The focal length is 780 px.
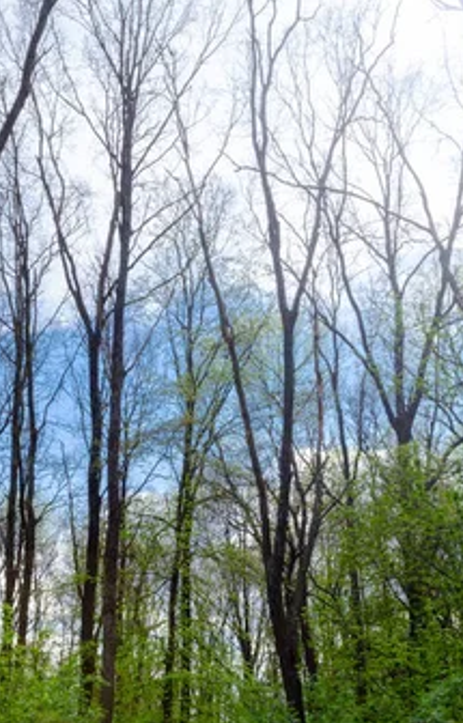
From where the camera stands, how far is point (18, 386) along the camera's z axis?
66.9 ft

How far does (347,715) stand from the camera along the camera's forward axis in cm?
1184

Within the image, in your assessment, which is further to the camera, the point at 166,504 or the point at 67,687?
the point at 166,504

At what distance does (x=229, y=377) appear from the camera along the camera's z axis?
2233 cm

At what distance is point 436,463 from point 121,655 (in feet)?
36.0

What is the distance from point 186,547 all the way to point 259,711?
30.3ft

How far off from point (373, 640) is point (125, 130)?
12.2 m

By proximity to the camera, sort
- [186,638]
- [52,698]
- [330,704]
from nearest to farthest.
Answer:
[52,698] → [330,704] → [186,638]

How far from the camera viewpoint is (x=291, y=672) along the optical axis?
1323cm

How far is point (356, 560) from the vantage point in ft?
42.7

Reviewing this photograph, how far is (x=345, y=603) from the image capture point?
56.5 feet

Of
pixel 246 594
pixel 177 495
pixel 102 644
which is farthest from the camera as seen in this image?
pixel 246 594

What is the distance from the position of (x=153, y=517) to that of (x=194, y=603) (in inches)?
111

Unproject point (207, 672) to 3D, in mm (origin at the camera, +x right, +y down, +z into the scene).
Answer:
(-585, 7734, 18469)

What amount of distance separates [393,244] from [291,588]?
8953 mm

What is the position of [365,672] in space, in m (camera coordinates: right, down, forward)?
(2.31, 5.36, 12.85)

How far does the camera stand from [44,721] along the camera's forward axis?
10.6 meters

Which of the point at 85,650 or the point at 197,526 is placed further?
the point at 197,526

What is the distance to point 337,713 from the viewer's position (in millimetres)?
12515

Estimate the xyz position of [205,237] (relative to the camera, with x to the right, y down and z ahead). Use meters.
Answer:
(-0.59, -2.73, 18.18)

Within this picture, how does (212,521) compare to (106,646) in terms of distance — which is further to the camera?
(212,521)

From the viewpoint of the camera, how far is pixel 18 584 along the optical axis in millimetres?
22674

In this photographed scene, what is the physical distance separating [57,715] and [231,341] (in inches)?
312
